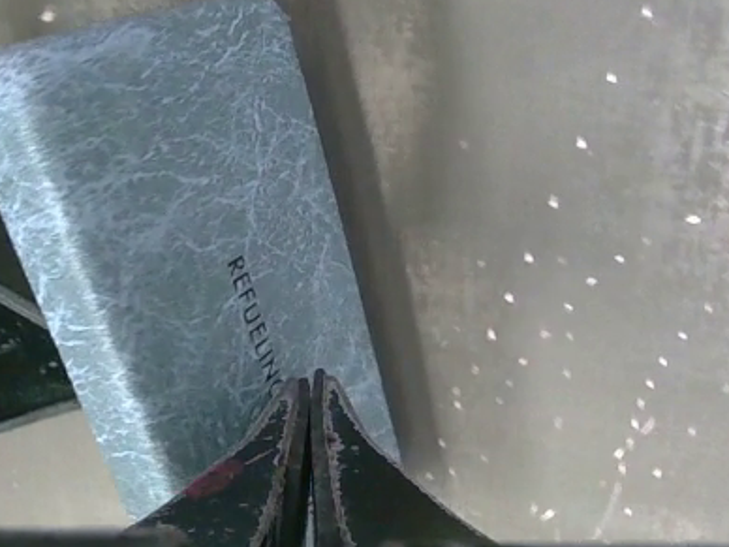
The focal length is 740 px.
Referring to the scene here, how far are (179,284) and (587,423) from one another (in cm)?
11.7

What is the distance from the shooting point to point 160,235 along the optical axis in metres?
0.142

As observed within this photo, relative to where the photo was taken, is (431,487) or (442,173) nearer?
(442,173)

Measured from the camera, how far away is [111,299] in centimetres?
13.5

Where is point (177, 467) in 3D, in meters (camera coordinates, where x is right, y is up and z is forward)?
(-0.038, -0.039, 0.145)

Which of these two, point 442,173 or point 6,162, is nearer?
point 6,162

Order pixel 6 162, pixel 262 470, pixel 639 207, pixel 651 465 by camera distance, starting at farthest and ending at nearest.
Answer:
pixel 651 465
pixel 639 207
pixel 6 162
pixel 262 470

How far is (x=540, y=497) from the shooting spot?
21.3 cm

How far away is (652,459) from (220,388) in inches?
4.73

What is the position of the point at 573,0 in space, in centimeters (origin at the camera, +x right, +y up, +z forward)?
(4.4, 5.8, 16.0)

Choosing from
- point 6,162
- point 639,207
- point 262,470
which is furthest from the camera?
point 639,207

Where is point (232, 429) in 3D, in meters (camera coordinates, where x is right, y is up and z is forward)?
(-0.028, -0.033, 0.155)

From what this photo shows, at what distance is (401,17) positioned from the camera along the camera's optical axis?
0.168 meters

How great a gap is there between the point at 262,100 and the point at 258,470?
0.300 feet

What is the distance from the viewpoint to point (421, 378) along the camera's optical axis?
20.6 centimetres

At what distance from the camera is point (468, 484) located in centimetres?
21.7

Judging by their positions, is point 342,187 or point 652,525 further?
point 652,525

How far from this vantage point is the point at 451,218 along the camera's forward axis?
18.5cm

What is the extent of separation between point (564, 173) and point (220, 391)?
93 millimetres

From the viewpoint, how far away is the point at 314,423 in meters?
0.117

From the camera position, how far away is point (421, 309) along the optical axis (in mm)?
197

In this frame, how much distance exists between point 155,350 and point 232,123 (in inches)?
1.96

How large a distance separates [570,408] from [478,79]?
0.090 metres
